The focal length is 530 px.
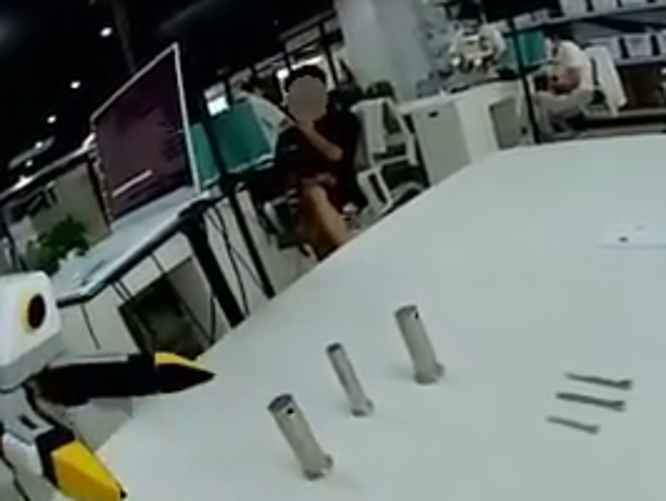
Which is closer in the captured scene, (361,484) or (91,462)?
(91,462)

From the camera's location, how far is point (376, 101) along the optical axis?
3.782 meters

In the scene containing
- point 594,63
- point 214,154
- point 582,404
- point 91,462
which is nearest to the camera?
point 91,462

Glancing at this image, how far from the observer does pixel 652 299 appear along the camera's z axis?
0.402 meters

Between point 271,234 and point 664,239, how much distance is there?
2.219 m

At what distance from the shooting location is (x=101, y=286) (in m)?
0.665

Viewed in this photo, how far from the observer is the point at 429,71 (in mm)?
6044

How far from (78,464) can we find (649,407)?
1.121 feet

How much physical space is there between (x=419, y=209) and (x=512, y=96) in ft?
11.574

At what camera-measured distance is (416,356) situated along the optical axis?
42.4 centimetres

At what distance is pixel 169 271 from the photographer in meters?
2.369

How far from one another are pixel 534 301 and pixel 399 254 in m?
0.304

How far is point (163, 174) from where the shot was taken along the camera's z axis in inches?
33.33

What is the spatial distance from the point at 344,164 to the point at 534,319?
2219 millimetres

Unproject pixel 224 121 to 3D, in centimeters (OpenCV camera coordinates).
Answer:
(-45.0, -50.6, 203.2)

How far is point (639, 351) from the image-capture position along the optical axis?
346 mm

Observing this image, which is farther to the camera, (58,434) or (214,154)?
(214,154)

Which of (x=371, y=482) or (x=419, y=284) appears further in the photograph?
(x=419, y=284)

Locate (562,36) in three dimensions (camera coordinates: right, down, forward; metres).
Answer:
(2.273, -2.436, 5.092)

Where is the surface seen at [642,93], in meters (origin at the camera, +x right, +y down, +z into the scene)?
(2.981, -1.744, 4.612)

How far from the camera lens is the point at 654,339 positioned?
1.148 feet

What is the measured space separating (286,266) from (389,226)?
175.8cm

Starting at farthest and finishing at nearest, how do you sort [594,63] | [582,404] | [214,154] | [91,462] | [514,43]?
[594,63]
[514,43]
[214,154]
[582,404]
[91,462]
